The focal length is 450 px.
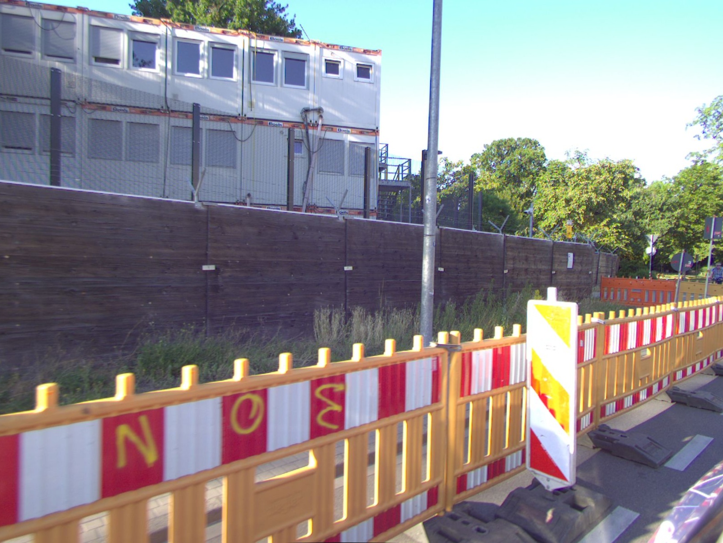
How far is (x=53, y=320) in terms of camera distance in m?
4.81

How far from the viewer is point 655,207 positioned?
4293 centimetres

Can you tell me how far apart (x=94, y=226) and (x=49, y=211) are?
46cm

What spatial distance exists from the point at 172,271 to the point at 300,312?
2069mm

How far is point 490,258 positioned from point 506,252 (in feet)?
2.14

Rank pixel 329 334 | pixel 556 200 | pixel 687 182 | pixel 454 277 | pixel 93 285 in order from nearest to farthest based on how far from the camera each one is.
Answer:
pixel 93 285
pixel 329 334
pixel 454 277
pixel 556 200
pixel 687 182

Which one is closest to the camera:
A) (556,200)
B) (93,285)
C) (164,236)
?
(93,285)

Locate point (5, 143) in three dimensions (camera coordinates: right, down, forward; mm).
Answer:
(-10794, -3717, 13123)

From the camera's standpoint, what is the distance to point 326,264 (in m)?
7.36

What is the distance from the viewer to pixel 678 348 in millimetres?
5548

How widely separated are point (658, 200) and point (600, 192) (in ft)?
61.9

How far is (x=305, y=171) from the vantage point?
614 inches

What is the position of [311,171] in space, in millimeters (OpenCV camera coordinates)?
(-1754, -3338, 15478)

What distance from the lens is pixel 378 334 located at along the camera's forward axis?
7.54 m

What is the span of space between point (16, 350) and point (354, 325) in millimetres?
4540

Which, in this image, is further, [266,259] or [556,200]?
[556,200]

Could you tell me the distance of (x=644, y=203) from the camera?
43.4 metres

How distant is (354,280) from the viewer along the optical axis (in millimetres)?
7761

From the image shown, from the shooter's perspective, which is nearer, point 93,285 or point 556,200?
point 93,285

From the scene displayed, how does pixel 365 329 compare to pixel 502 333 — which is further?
pixel 502 333

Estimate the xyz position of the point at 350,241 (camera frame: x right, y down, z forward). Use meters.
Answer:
(-0.20, -0.50, 7.70)

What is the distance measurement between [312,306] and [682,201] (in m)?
51.6

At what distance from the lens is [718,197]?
43.1m
